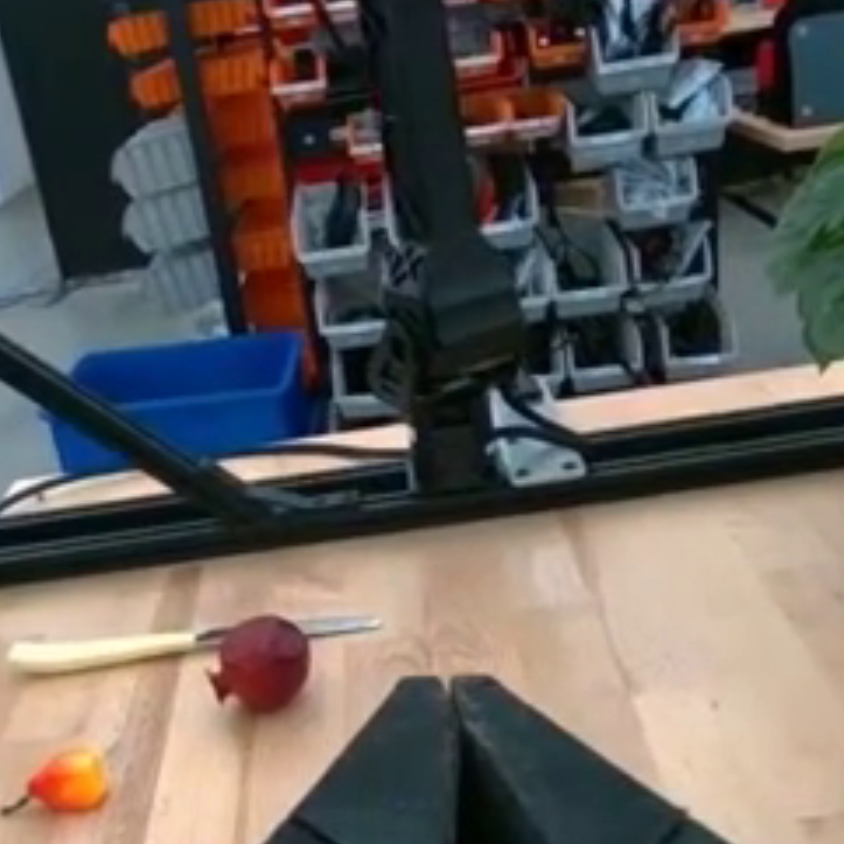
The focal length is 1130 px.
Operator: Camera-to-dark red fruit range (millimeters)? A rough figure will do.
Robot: 575
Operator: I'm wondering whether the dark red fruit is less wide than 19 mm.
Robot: Nope.
